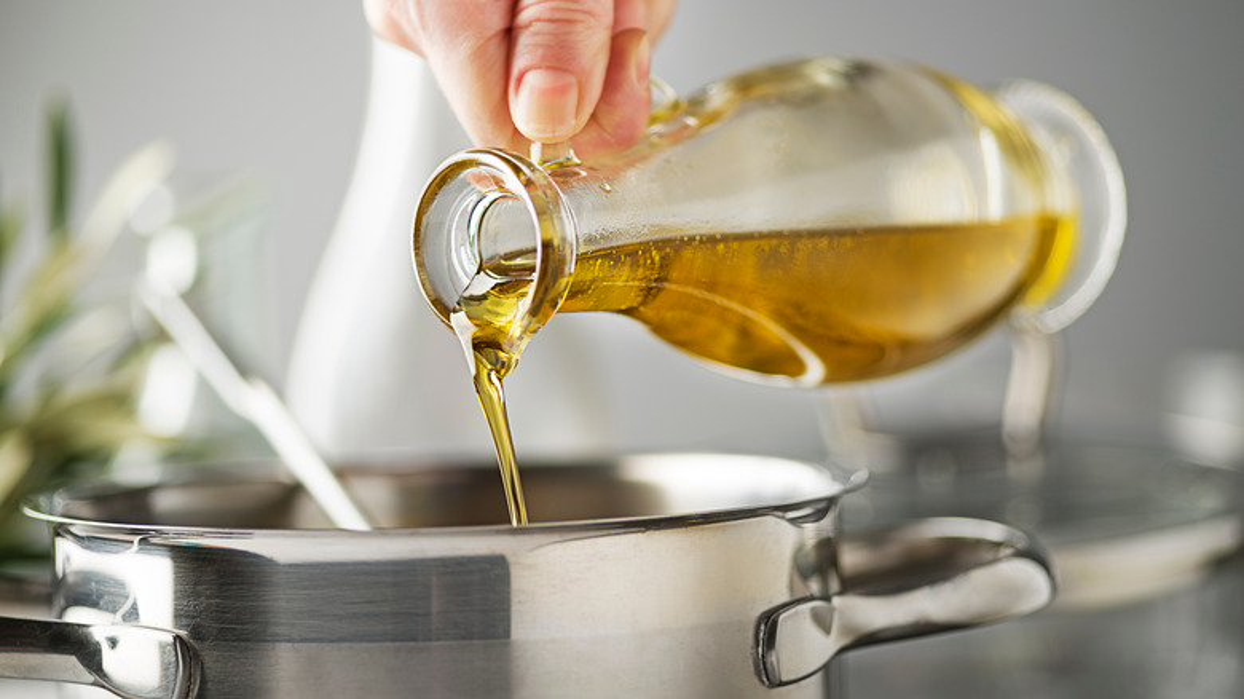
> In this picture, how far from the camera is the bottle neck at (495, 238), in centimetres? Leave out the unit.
41.5
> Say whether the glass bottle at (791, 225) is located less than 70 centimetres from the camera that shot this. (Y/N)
Y
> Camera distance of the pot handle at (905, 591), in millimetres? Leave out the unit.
428
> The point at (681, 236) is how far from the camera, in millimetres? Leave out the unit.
449
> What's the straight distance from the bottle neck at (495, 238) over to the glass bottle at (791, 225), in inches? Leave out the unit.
3.7
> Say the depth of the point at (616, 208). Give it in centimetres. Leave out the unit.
42.6
